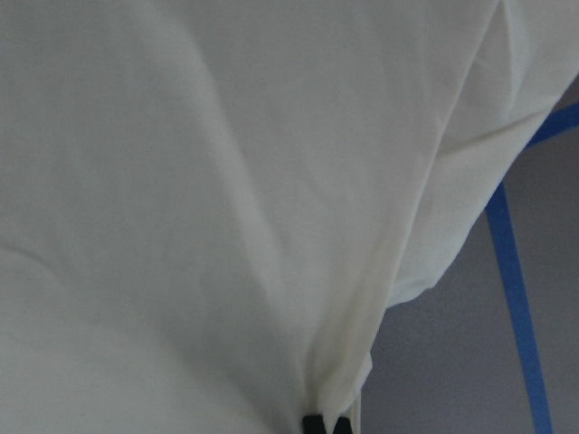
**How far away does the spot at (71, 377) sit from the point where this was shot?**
16.7 cm

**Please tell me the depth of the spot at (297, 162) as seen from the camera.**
16.2 cm

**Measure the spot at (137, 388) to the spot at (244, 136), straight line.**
11.2 cm

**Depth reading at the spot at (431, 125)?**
16.4 cm

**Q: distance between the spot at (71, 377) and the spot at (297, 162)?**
12.4 cm

